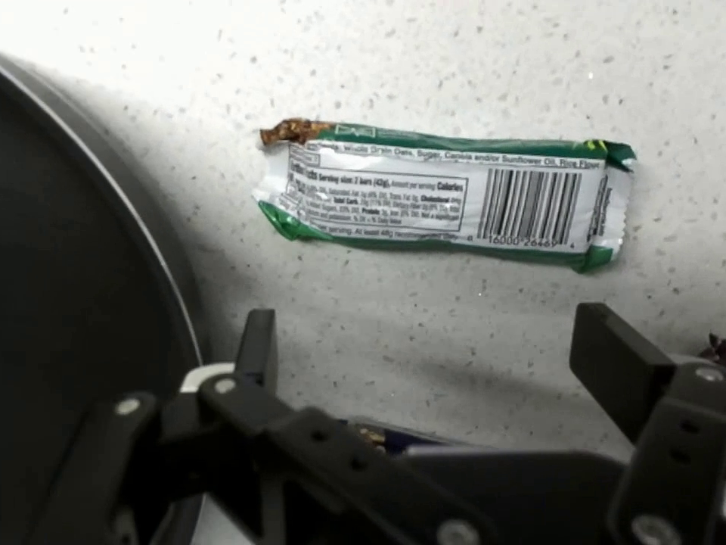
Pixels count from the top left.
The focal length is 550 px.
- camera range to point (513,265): 8.9 in
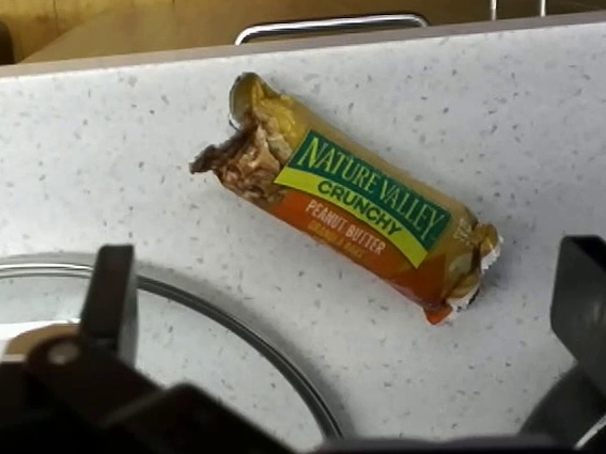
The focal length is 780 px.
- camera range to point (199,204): 12.6 in
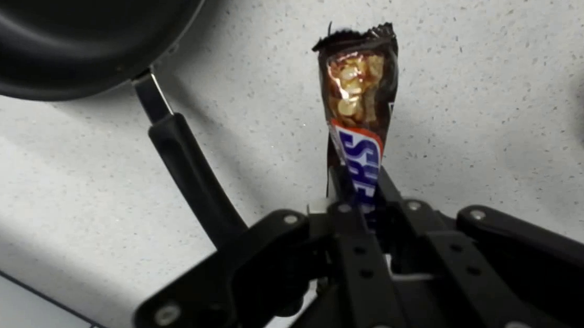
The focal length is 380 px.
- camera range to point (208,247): 14.6 in
